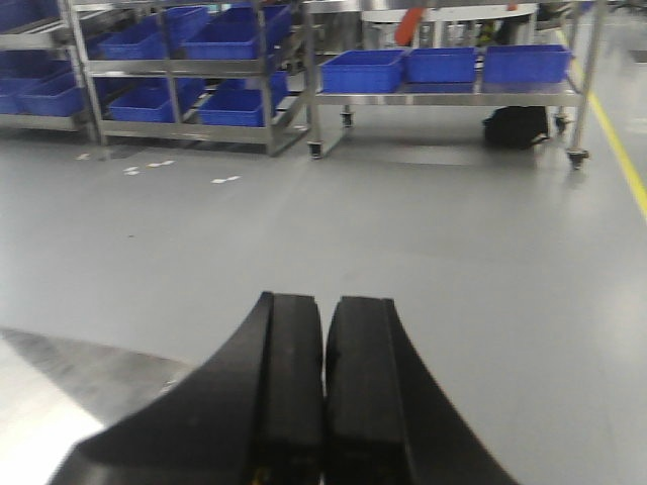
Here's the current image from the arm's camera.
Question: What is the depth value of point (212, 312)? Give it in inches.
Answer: 65.5

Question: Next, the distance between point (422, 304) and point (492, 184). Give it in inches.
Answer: 41.0

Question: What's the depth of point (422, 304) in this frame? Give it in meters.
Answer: 1.653

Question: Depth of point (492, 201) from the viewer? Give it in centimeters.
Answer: 227.5

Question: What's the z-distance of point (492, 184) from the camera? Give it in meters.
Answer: 2.440

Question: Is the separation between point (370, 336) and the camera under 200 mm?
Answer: Yes.

